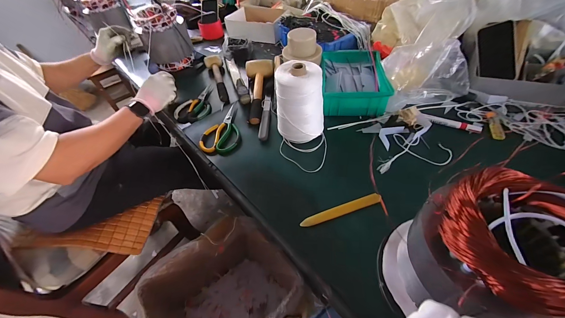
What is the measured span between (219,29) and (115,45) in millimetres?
476

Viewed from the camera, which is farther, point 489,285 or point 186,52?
point 186,52

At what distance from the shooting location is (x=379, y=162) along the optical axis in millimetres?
521

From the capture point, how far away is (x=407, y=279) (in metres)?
0.303

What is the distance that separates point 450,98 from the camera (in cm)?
66.3

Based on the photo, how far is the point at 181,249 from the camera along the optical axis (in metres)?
0.729

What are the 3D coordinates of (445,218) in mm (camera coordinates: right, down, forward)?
(165, 60, 239)

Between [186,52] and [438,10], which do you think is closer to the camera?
[438,10]

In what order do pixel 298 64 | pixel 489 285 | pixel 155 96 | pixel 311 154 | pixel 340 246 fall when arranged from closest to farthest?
pixel 489 285 < pixel 340 246 < pixel 298 64 < pixel 311 154 < pixel 155 96

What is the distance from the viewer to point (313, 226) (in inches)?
17.11

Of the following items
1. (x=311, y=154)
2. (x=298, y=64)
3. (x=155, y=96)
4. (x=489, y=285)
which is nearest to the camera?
(x=489, y=285)

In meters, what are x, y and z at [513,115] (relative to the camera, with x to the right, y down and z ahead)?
(0.585, -0.112, 0.601)

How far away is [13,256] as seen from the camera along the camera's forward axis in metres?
0.679

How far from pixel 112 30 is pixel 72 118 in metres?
0.320

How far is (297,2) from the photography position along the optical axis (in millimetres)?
1109

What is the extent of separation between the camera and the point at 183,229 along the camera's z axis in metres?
0.996

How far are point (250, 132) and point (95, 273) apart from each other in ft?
2.216

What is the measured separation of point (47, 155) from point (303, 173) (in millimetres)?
542

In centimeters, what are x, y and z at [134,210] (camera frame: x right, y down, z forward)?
(-49.3, 17.1, 79.2)

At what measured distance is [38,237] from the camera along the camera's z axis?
70.8cm

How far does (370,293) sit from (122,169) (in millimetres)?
764

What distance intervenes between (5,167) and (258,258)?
85.1 cm

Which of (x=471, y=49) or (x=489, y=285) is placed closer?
(x=489, y=285)
